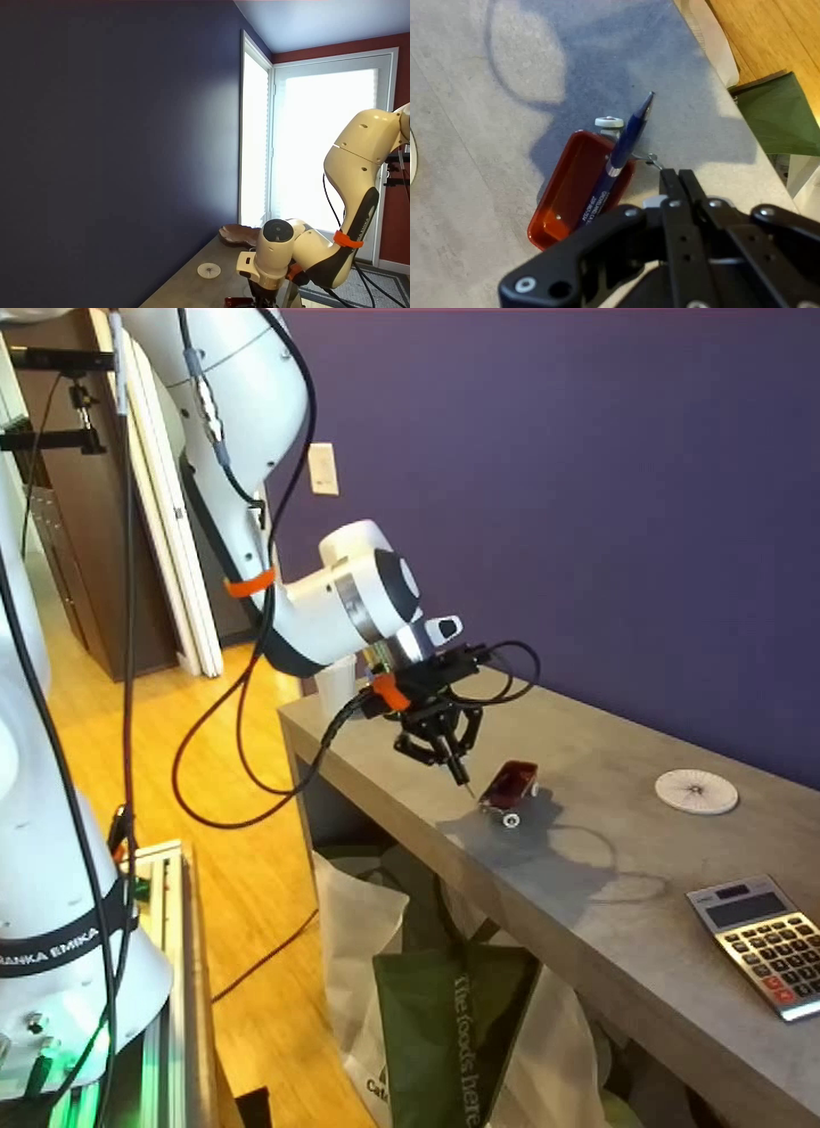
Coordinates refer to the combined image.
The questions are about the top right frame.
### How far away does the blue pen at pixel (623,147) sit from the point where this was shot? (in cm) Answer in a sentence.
In camera coordinates, the blue pen at pixel (623,147) has a depth of 20.3 centimeters.

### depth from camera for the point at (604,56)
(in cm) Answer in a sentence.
The camera is separated from the point at (604,56) by 23.6 centimeters.

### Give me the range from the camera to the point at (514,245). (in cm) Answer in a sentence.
Relative to the camera, the point at (514,245) sits at a depth of 30.0 centimeters.

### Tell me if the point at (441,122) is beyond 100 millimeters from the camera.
Yep.

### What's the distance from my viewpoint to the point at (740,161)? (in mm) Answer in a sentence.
The point at (740,161) has a depth from the camera of 214 millimeters.

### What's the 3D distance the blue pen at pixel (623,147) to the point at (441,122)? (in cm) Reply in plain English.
Straight-line distance, the blue pen at pixel (623,147) to the point at (441,122): 20.3 centimeters.

